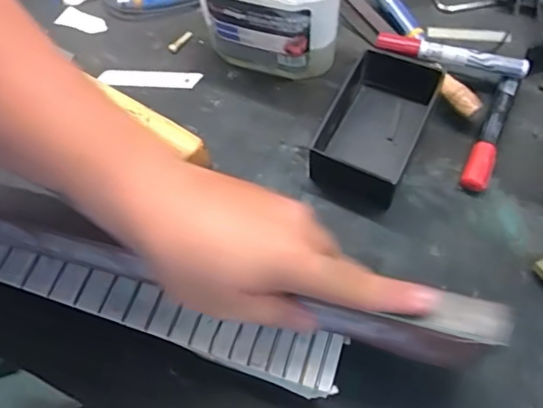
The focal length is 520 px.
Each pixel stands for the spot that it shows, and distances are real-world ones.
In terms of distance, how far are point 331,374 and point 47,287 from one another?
21.7 cm

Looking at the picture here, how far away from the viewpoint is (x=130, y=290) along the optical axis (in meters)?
0.382

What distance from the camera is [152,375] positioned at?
0.378 metres

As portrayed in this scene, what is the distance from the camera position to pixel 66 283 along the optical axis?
1.274 ft

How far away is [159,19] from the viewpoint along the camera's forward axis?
559mm

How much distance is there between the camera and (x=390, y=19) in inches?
21.21

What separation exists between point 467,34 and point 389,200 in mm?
227

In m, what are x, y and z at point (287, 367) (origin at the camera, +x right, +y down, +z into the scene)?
(0.011, 0.109, 0.351)

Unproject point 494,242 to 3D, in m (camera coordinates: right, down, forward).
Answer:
(0.178, 0.030, 0.418)

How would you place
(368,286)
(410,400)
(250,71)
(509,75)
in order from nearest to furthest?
(368,286), (410,400), (509,75), (250,71)

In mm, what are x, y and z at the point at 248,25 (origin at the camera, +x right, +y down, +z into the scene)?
(-20, -160, 471)

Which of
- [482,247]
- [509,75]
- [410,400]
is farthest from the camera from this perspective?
[509,75]

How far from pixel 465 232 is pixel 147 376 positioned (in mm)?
268

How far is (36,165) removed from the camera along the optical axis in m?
0.283

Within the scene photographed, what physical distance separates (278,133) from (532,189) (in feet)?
0.739

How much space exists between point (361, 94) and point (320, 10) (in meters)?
0.097

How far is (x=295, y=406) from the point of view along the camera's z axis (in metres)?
0.368

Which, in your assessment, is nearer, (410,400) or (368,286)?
(368,286)

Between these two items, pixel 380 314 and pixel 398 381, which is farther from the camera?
pixel 398 381

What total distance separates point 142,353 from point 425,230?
9.33 inches

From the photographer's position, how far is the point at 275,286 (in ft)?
0.968

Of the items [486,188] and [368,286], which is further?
[486,188]

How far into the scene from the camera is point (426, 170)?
0.456 m
